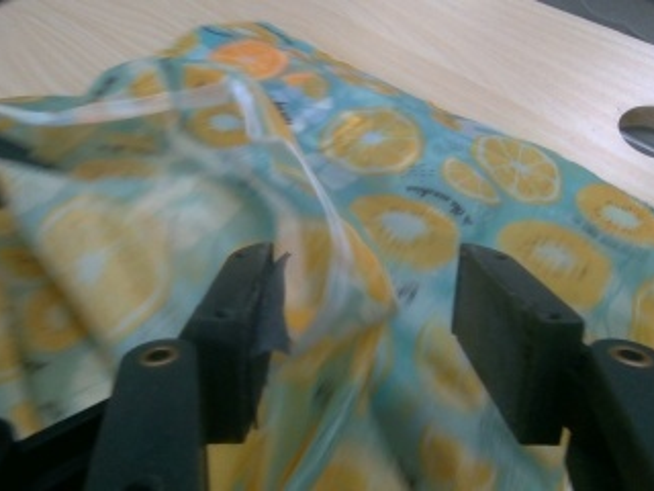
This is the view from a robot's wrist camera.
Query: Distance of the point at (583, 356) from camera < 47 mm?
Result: no
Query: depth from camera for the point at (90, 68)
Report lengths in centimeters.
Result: 37.3 cm
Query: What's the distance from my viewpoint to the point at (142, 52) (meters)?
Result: 0.379 m
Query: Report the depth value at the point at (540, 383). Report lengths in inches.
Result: 2.8 in
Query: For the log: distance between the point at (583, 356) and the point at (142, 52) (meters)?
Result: 0.412 m
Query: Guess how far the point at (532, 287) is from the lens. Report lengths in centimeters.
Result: 8.0 cm
